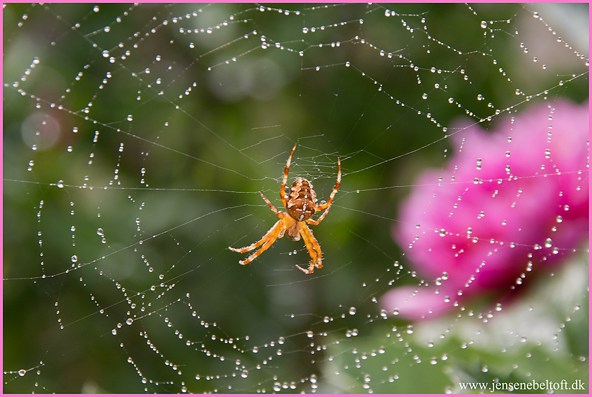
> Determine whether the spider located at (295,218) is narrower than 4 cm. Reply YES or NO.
YES.
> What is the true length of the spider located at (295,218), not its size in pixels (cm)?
3.1 cm.
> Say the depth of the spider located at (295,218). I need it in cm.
12.8 cm.
